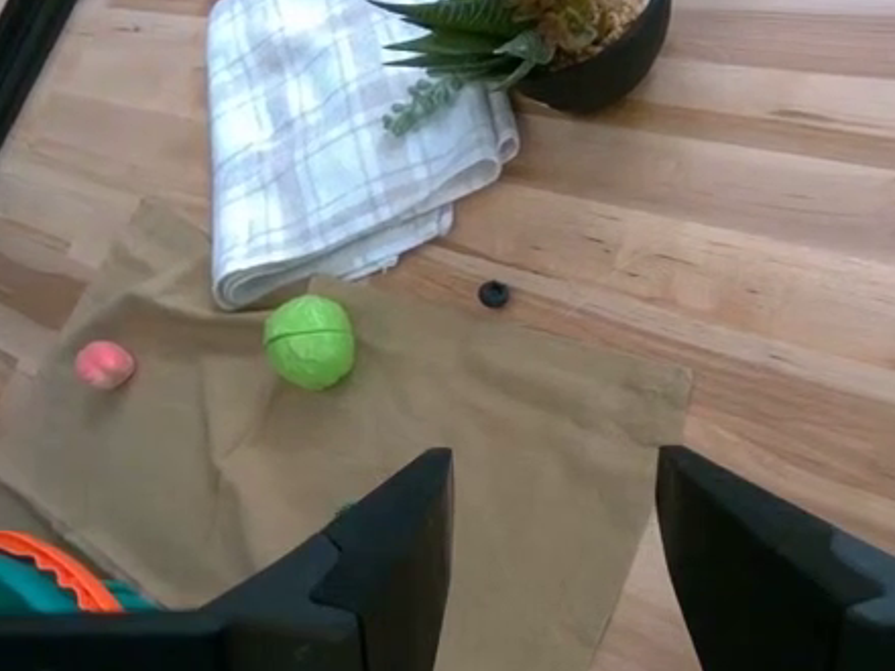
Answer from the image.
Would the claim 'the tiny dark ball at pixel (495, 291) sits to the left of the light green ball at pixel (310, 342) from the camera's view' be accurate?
no
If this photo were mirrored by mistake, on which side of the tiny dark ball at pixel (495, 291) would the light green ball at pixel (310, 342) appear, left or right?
right
